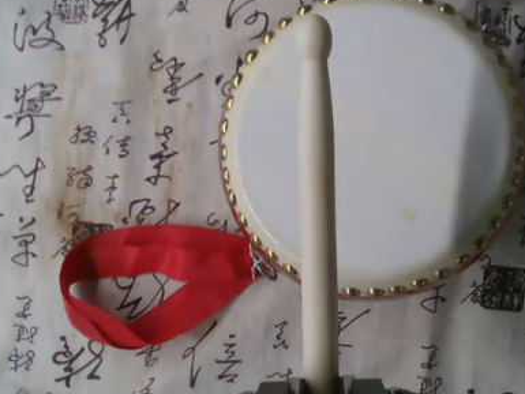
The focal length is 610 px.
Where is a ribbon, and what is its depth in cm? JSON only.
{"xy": [201, 256], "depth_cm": 42.6}
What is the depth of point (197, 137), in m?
0.447
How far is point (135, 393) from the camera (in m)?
0.456
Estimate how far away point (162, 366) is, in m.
0.453
